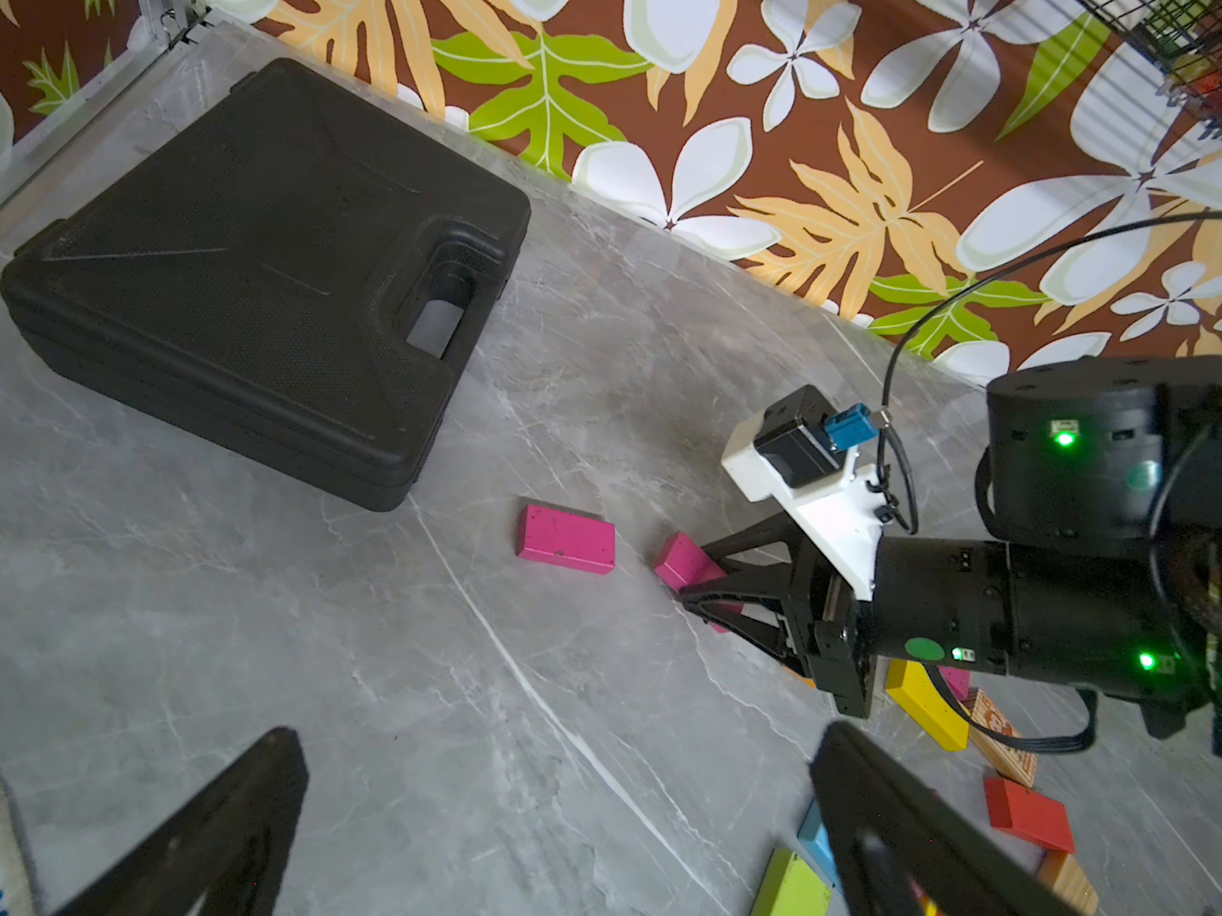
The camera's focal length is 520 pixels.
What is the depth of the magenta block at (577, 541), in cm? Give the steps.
Physical span ≈ 6.2 cm
Edge pixels: (520, 530), (615, 549)
Span in pixels = √((615 − 520)² + (549 − 530)²) = 97 px
Depth = focal length × physical span ÷ span in pixels = 520 × 6.2 ÷ 97 = 33.2 cm
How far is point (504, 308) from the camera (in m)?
0.403
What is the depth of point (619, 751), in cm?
29.0
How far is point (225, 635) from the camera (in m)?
0.246
